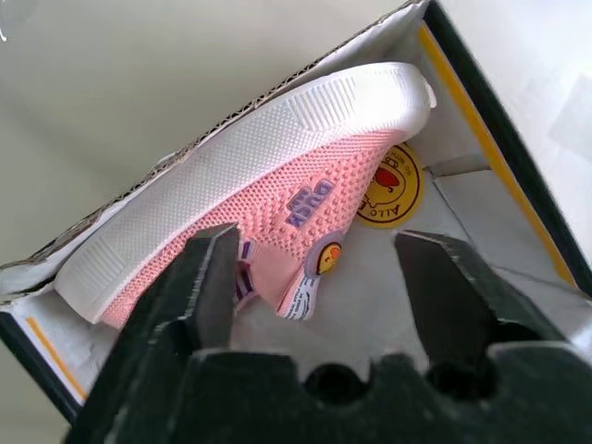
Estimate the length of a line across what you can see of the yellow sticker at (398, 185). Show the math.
Real size: about 4.1 cm
Opposite edges: (377, 227), (413, 156)
Size in the image = sqrt((413 - 377)^2 + (227 - 156)^2) = 80 px
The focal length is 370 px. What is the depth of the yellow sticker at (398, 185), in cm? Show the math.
Depth = focal length * real size / size in the image = 370 * 4.1 / 80 = 19.0 cm
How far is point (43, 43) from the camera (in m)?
0.18
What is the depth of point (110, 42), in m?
0.18
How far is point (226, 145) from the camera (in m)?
0.11
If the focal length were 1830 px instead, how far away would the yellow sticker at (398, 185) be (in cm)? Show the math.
Depth = focal length * real size / size in the image = 1830 * 4.1 / 80 = 93.8 cm
